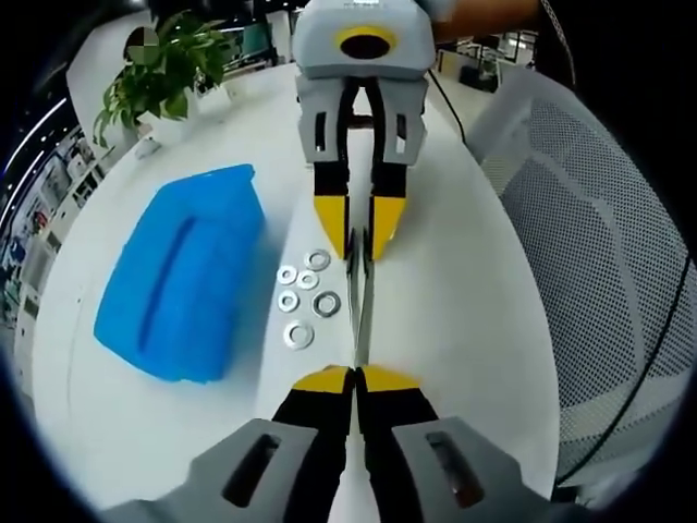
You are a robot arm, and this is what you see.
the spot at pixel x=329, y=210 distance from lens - 14.7 cm
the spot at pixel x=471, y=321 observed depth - 13.8 cm
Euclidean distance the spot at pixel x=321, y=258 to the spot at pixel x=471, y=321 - 11.8 cm
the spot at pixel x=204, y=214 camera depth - 20.2 cm
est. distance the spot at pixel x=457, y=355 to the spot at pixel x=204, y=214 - 26.0 cm
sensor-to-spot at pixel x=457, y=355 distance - 12.6 cm
